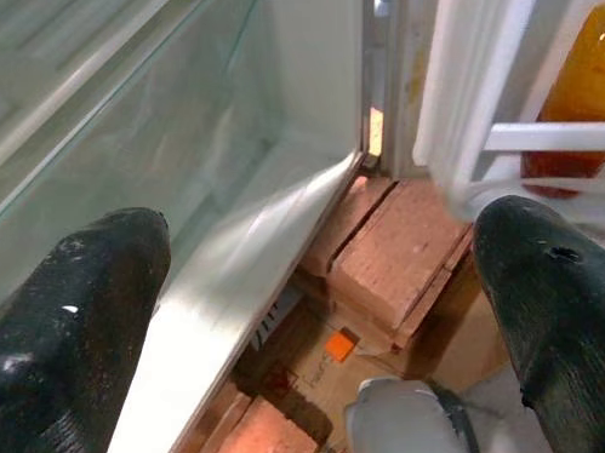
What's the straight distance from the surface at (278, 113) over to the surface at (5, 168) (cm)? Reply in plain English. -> From the surface at (278, 113) to the surface at (5, 168) it is 28.0 cm.
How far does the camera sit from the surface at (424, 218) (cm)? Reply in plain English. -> The surface at (424, 218) appears at a camera distance of 53.2 cm.
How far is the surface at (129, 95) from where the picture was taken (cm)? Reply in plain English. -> The estimated depth of the surface at (129, 95) from the camera is 31.3 cm.
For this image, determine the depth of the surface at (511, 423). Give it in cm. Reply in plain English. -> From the lens, the surface at (511, 423) is about 60.6 cm away.
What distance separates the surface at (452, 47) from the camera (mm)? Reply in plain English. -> From where the picture was taken, the surface at (452, 47) is about 313 mm away.
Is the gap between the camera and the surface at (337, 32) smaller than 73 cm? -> Yes
